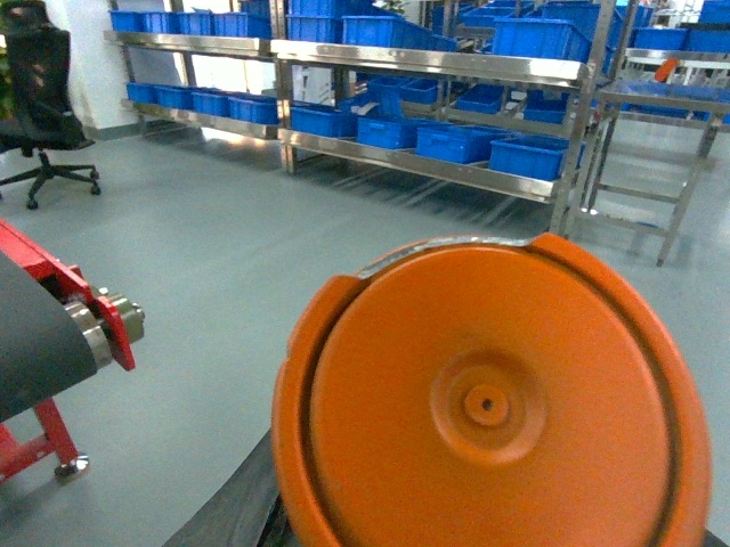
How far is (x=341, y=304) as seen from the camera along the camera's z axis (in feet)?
0.267

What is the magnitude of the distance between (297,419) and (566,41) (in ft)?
7.812

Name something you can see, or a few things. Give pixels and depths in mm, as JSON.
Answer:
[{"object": "round orange cap", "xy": [491, 406], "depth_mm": 78}]

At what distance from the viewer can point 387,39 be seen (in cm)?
245.7

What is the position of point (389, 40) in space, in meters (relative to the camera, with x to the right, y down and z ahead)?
(0.086, -1.312, 2.455)

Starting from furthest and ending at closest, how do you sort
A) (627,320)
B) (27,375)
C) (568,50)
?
1. (568,50)
2. (27,375)
3. (627,320)

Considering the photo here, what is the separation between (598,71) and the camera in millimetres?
2085

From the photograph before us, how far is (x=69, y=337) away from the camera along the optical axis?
50.5 cm

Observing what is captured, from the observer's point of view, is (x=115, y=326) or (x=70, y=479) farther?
(x=70, y=479)

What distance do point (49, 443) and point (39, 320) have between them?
0.889 meters

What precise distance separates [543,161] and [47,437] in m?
2.266

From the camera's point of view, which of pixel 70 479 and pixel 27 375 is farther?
pixel 70 479

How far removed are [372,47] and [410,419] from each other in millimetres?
2771

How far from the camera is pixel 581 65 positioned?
1.998 metres

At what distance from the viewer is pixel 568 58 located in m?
2.111

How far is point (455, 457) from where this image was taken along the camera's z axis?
0.076m

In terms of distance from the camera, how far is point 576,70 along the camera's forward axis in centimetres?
200.7

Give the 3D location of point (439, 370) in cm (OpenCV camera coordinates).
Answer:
(1.2, 1.5, 8.0)
